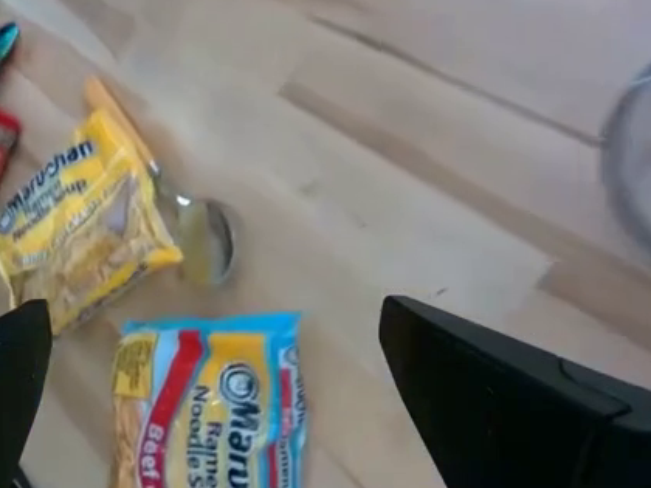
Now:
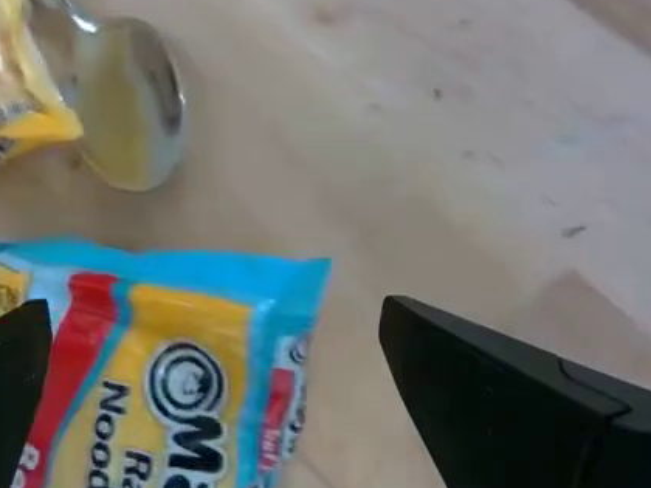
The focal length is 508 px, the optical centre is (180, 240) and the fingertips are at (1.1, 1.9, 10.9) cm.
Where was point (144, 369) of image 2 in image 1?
[217, 377]
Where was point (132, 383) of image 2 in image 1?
[211, 385]
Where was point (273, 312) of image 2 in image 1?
[275, 337]
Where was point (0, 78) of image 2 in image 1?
[143, 234]
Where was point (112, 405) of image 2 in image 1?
[200, 398]
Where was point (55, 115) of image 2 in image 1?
[170, 250]
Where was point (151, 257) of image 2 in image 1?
[220, 320]
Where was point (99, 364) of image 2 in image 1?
[194, 377]
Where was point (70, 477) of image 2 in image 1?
[179, 440]
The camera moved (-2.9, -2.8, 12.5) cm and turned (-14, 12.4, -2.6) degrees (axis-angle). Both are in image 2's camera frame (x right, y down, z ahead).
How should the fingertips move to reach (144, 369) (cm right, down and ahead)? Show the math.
Same point in image 1: (217, 377)
Lens distortion: small
Corrected for the turn = (217, 377) rotated by (14, -12.4, 2.6) degrees = (103, 249)
Shift in y = 249 - 369 = -120 px
Pixels from centre = 249 - 240 = 9 px
Depth = (focal length × move down - pixels from centre × move ahead) / shift = (508 × (-2.8) - 9 × 12.5) / (-120) = (-1422.4 - 112.5) / (-120) = -1534.9 / (-120) = 12.8 cm
Right of the camera = (x - centre x) × depth / focal length = (144 - 180) × 12.8 / 508 = -0.9 cm
Down from the camera = (y - centre y) × depth / focal length = (369 - 240) × 12.8 / 508 = 3.3 cm
From the fingertips = (right, down, depth) - fingertips = (-0.9, 3.3, 12.8) - (1.1, 1.9, 10.9) = (-2.0, 1.4, 1.9) cm
Between the fingers? no
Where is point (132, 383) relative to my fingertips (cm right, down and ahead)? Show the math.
Same point in image 1: (211, 385)
Lens distortion: small
Corrected for the turn = (211, 385) rotated by (14, -12.4, 2.6) degrees = (97, 256)
Shift in y = 256 - 383 = -127 px
Pixels from centre = 256 - 240 = 16 px
Depth = (focal length × move down - pixels from centre × move ahead) / shift = (508 × (-2.8) - 16 × 12.5) / (-127) = (-1422.4 - 200) / (-127) = -1622.4 / (-127) = 12.8 cm
Right of the camera = (x - centre x) × depth / focal length = (132 - 180) × 12.8 / 508 = -1.2 cm
Down from the camera = (y - centre y) × depth / focal length = (383 - 240) × 12.8 / 508 = 3.6 cm
From the fingertips = (right, down, depth) - fingertips = (-1.2, 3.6, 12.8) - (1.1, 1.9, 10.9) = (-2.3, 1.7, 1.9) cm
Between the fingers? no
